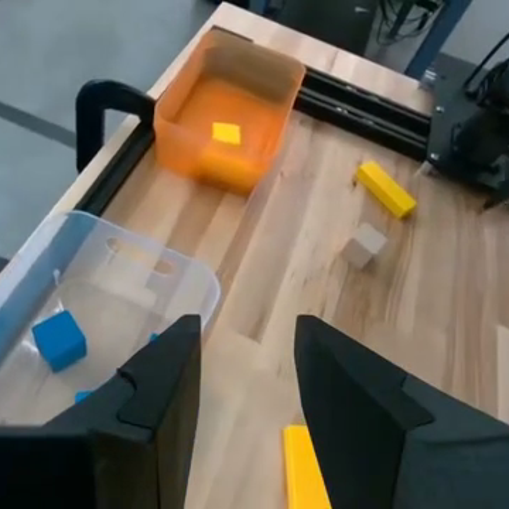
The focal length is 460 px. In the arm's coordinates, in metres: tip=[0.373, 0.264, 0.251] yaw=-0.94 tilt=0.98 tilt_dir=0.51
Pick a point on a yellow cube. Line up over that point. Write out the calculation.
Yellow cube: pixel (228, 133)
Where the gripper would land: (165, 502)
Error right in the image ≈ 0.044 m
Error up in the image ≈ 0.350 m
Image right, in the arm's axes = (cos(yaw), sin(yaw)) = (cos(-0.94), sin(-0.94)) = (0.590, -0.808)
Image up, in the arm's axes = (-sin(yaw), cos(yaw)) = (0.808, 0.590)
Move = error right * image right + error up * image up = 0.044 * (0.590, -0.808) + 0.350 * (0.808, 0.590) = (0.309, 0.171) m
Target = tip + move = (0.373, 0.264) + (0.309, 0.171) = (0.682, 0.435) m
Distance to move = sqrt(0.309^2 + 0.171^2) = 0.353 m
Already lined up (within 0.02 m)? 0.353 >= 0.02, so no
